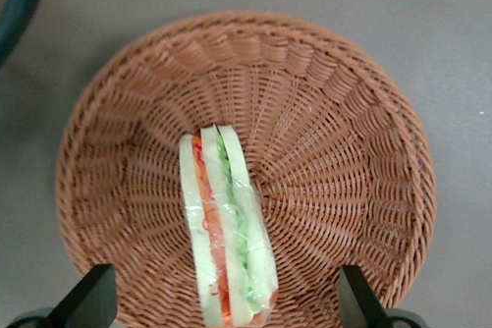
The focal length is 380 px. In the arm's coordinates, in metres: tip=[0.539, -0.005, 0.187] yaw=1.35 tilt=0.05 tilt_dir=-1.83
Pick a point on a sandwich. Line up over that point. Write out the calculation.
Sandwich: at (225, 232)
Going straight down, the gripper lands at: (250, 193)
Gap right in the picture ~ -0.016 m
Gap up in the picture ~ -0.020 m
Picture right, in the arm's axes = (cos(yaw), sin(yaw)) = (cos(1.35), sin(1.35)) = (0.219, 0.976)
Picture up, in the arm's axes = (-sin(yaw), cos(yaw)) = (-0.976, 0.219)
Move = gap right * picture right + gap up * picture up = -0.016 * (0.219, 0.976) + (-0.020) * (-0.976, 0.219) = (0.016, -0.020) m
New position = tip + move = (0.539, -0.005) + (0.016, -0.020) = (0.555, -0.025) m
Length of the move = sqrt(0.016**2 + (-0.020)**2) = 0.026 m
Lined up to begin with (within 0.02 m)? 0.026 >= 0.02, so no
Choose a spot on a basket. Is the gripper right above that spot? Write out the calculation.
Basket: at (355, 153)
Going straight down, the gripper lands at: (250, 193)
Gap right in the picture ~ 0.085 m
Gap up in the picture ~ 0.020 m
Picture right, in the arm's axes = (cos(yaw), sin(yaw)) = (cos(1.35), sin(1.35)) = (0.219, 0.976)
Picture up, in the arm's axes = (-sin(yaw), cos(yaw)) = (-0.976, 0.219)
Move = gap right * picture right + gap up * picture up = 0.085 * (0.219, 0.976) + 0.020 * (-0.976, 0.219) = (-0.001, 0.087) m
New position = tip + move = (0.539, -0.005) + (-0.001, 0.087) = (0.538, 0.082) m
Length of the move = sqrt((-0.001)**2 + 0.087**2) = 0.087 m
Lined up (within 0.02 m)? 0.087 >= 0.02, so no
